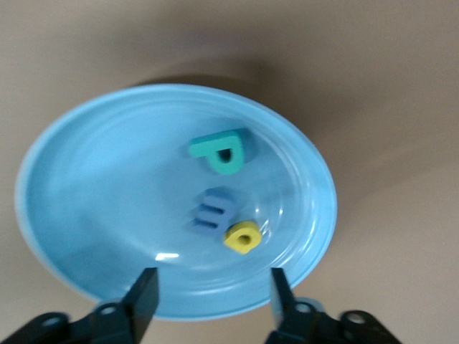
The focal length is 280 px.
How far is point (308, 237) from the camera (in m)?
0.198
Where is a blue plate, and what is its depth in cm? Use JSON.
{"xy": [110, 186], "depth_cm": 18.1}
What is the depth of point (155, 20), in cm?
13.5
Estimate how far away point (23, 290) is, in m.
0.237
